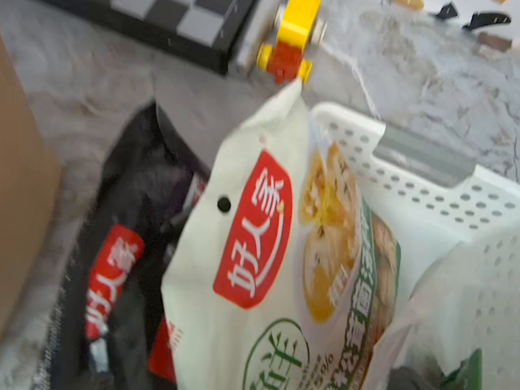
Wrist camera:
**Moving from the black packet @ column 111, row 286 to the cream packet @ column 261, row 264, does the horizontal pixel coordinate increase?**
Yes.

**To pan the camera from the cream packet @ column 261, row 264 toward the black packet @ column 111, row 286, which way should it not turn, right or left?**
Right.

